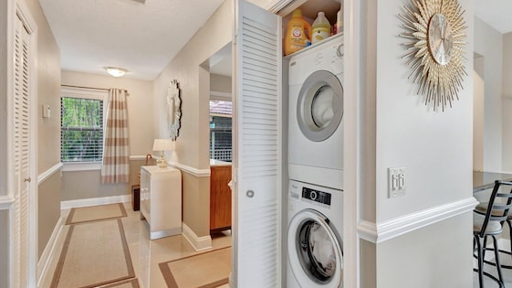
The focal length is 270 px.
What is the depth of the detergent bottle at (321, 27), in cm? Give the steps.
Edge pixels: (321, 11), (320, 41)
True size ≈ 18.3 cm
Apparent size = √((321 - 320)² + (41 - 11)²) = 30 px
Distance = focal length · true size / apparent size = 270 · 18.3 / 30 = 164.7 cm
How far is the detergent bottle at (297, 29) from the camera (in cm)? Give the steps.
Edge pixels: (298, 8), (295, 52)
True size ≈ 29.0 cm
Apparent size = √((298 - 295)² + (52 - 8)²) = 44 px
Distance = focal length · true size / apparent size = 270 · 29.0 / 44 = 178.0 cm
